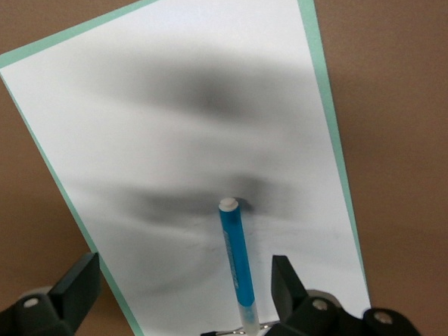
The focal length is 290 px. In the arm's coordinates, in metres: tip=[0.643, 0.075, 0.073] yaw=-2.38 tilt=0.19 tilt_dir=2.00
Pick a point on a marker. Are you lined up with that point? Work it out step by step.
Marker: at (230, 214)
Spot straight below the gripper: (199, 202)
Error right in the picture ≈ 0.025 m
Error up in the picture ≈ -0.003 m
Picture right, in the arm's axes = (cos(yaw), sin(yaw)) = (cos(-2.38), sin(-2.38)) = (-0.724, -0.690)
Picture up, in the arm's axes = (-sin(yaw), cos(yaw)) = (0.690, -0.724)
Move = error right × picture right + error up × picture up = 0.025 × (-0.724, -0.690) + (-0.003) × (0.690, -0.724) = (-0.020, -0.015) m
Target = tip + move = (0.643, 0.075) + (-0.020, -0.015) = (0.623, 0.060) m
Distance to move = √((-0.020)² + (-0.015)²) = 0.025 m
Lined up (within 0.02 m)? 0.025 ≥ 0.02, so no
